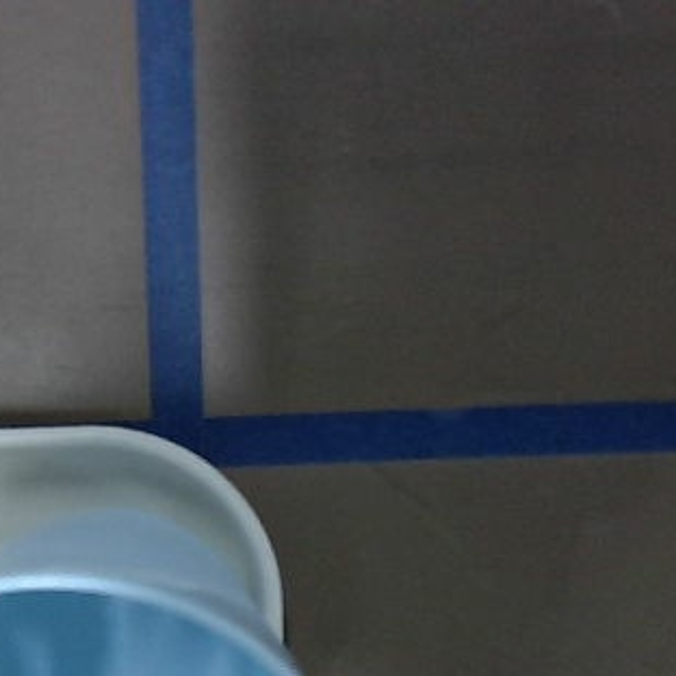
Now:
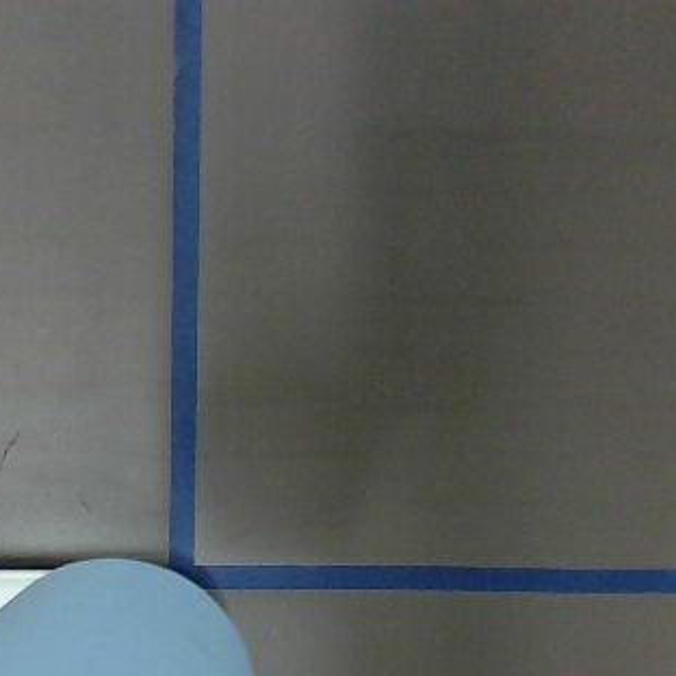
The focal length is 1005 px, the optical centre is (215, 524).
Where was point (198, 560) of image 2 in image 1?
[210, 406]
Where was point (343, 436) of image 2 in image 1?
[519, 117]
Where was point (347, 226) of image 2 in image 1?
out of view
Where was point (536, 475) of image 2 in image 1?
out of view
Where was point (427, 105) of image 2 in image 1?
out of view
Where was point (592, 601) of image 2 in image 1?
out of view
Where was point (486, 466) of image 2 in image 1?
out of view
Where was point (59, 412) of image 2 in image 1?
out of view
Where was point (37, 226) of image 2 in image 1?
out of view
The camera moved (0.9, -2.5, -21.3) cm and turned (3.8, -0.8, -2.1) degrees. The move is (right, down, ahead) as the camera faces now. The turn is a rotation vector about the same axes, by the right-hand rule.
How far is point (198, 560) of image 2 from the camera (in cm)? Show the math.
Same point in image 1: (210, 406)
Lens distortion: small
Without the rotation = (210, 406) rotated by (-3.8, 0.8, 2.1) degrees = (227, 473)
Parallax in y = 473 - 560 = -87 px
Pixels from centre = 473 - 524 = -51 px
Depth = (focal length * move down - pixels from centre * move ahead) / parallax = (1005 * (-2.5) - (-51) * (-21.3)) / (-87) = (-2512.5 - 1086.3) / (-87) = -3598.8 / (-87) = 41.4 cm
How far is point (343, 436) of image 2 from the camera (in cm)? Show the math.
Same point in image 1: (519, 117)
Lens distortion: small
Without the rotation = (519, 117) rotated by (-3.8, 0.8, 2.1) degrees = (540, 202)
Parallax in y = 202 - 436 = -234 px
Pixels from centre = 202 - 524 = -322 px
Depth = (focal length * move down - pixels from centre * move ahead) / parallax = (1005 * (-2.5) - (-322) * (-21.3)) / (-234) = (-2512.5 - 6858.6) / (-234) = -9371.1 / (-234) = 40.0 cm
